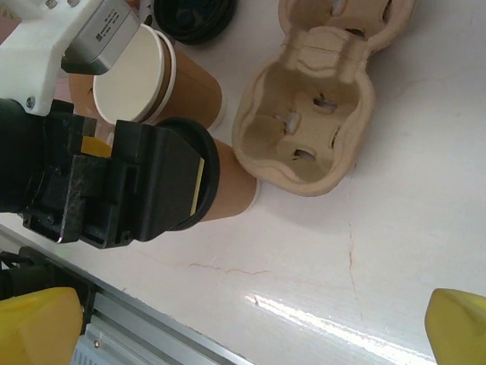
From the camera's view, is it false that the cup is to the left of the gripper?
Answer: no
Would the test x > width / 2 evaluate to true for the cup?
Answer: no
